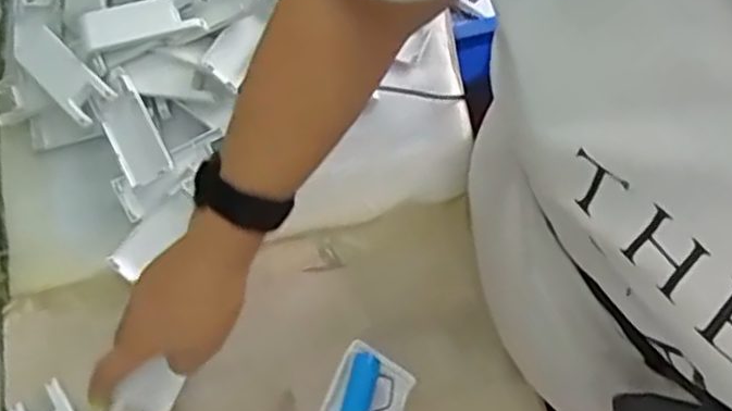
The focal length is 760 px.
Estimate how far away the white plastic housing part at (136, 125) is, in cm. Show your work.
Edge pixels: (111, 82), (157, 180)
Physical size ≈ 8.9 cm
Size in pixels = √((157 - 111)² + (180 - 82)²) = 108 px
Distance from the camera = focal length · physical size / size in pixels = 760 · 8.9 / 108 = 62.6 cm
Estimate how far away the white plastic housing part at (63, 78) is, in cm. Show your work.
Edge pixels: (13, 27), (98, 113)
Physical size ≈ 10.4 cm
Size in pixels = √((98 - 13)² + (113 - 27)²) = 121 px
Distance from the camera = focal length · physical size / size in pixels = 760 · 10.4 / 121 = 65.3 cm
